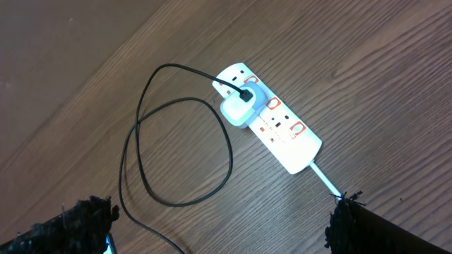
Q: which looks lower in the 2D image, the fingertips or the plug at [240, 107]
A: In the 2D image, the fingertips appear lower than the plug at [240, 107].
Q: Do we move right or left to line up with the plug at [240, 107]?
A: Looks like right.
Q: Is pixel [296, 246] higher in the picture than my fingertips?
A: No.
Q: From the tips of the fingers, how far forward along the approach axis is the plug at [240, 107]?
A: Approx. 0.247 metres.
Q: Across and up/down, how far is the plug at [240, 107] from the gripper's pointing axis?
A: It's 0.023 metres to the right and 0.045 metres down in the gripper's frame.
